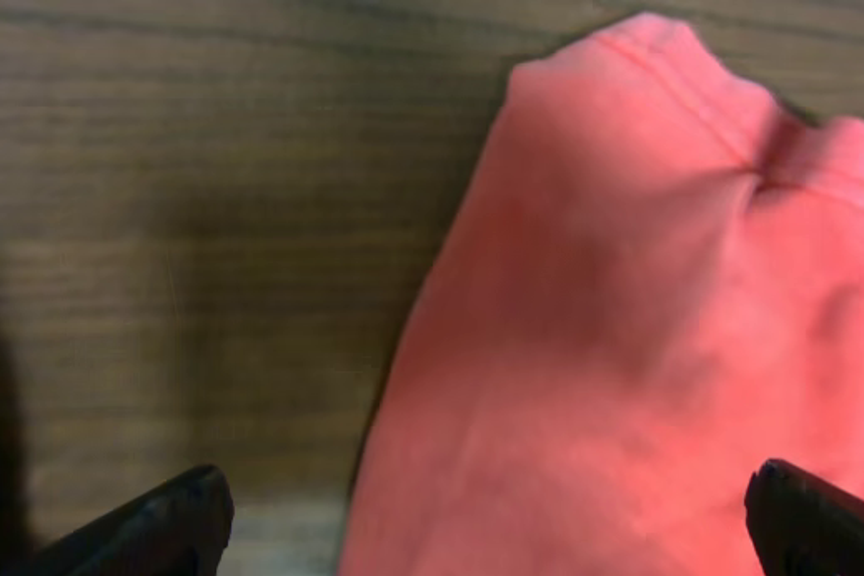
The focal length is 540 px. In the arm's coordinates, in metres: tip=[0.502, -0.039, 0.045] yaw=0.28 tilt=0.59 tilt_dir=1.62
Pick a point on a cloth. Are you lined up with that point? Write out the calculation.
Cloth: pixel (721, 292)
Where the gripper would land: (456, 444)
Offset right in the picture: about 0.079 m
Offset up in the picture: about 0.045 m
Picture right, in the arm's axes = (cos(yaw), sin(yaw)) = (cos(0.28), sin(0.28)) = (0.961, 0.276)
Picture up, in the arm's axes = (-sin(yaw), cos(yaw)) = (-0.276, 0.961)
Move = offset right * picture right + offset up * picture up = 0.079 * (0.961, 0.276) + 0.045 * (-0.276, 0.961) = (0.063, 0.065) m
Target = tip + move = (0.502, -0.039) + (0.063, 0.065) = (0.565, 0.026) m
Distance to move = sqrt(0.063^2 + 0.065^2) = 0.091 m
Lined up (within 0.02 m)? 0.091 >= 0.02, so no
